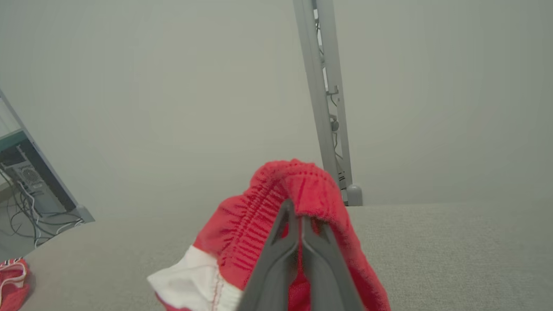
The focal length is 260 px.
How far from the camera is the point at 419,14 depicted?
463mm

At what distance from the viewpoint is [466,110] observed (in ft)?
1.66

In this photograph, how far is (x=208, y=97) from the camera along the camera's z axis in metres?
0.66

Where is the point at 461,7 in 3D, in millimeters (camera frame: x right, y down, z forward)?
(334, -268, 437)

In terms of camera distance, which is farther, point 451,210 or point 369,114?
point 369,114

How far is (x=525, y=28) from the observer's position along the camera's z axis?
1.367 ft

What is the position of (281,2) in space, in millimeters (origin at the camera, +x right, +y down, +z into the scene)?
(11, -309, 526)

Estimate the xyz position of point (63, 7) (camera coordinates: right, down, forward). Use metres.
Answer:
(-0.524, -0.366, 0.655)

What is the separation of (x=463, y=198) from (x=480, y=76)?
0.953ft

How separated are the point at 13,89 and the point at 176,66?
599 millimetres

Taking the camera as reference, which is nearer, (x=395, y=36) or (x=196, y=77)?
(x=395, y=36)

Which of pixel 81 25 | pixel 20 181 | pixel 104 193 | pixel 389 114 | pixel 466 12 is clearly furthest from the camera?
pixel 20 181

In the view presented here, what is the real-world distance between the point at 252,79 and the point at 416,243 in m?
0.48

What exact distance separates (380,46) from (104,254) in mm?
624

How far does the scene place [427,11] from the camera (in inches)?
18.04

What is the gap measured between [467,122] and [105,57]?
87.9cm

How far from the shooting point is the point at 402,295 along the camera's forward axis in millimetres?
235

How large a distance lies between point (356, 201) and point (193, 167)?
1.561 feet

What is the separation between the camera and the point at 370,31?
1.651ft

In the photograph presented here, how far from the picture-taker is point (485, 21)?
43.3 centimetres

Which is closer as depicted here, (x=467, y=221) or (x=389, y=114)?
(x=467, y=221)

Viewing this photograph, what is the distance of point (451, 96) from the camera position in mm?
505

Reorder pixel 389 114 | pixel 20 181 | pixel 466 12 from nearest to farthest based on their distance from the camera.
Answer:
pixel 466 12, pixel 389 114, pixel 20 181
